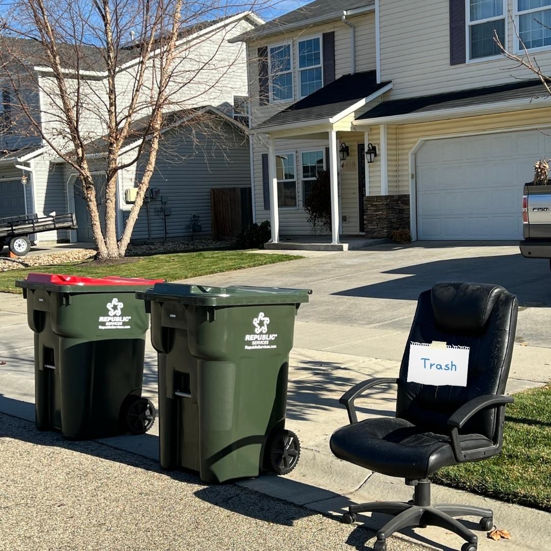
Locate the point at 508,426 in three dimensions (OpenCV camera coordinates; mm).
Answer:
(1720, 1113, 5656)

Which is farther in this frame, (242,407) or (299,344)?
(299,344)

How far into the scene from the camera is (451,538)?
13.9 feet

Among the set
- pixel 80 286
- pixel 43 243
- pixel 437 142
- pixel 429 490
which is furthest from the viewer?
pixel 43 243

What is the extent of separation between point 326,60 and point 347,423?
17492mm

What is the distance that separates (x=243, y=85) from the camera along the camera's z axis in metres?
30.1

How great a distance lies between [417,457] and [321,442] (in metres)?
1.93

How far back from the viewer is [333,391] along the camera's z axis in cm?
720

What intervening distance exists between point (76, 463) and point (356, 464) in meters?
2.56

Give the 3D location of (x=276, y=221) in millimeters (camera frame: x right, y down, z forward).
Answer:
(20, -1450, 20438)

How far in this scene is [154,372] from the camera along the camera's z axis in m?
8.75

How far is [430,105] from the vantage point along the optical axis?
1773cm

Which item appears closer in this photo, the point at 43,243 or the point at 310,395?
the point at 310,395

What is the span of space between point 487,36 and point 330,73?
557 cm

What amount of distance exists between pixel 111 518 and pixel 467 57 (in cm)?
1577

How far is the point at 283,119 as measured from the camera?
2012 cm

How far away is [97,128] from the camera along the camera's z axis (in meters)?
28.8

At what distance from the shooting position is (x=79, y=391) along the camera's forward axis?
6273mm

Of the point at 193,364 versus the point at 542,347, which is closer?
the point at 193,364

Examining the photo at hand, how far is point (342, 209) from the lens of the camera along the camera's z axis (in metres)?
22.0

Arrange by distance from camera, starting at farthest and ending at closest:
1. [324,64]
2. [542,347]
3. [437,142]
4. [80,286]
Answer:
[324,64], [437,142], [542,347], [80,286]

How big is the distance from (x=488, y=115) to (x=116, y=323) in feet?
43.4

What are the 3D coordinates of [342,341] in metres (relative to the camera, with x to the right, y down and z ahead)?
(0.83, 0.81, 9.43)
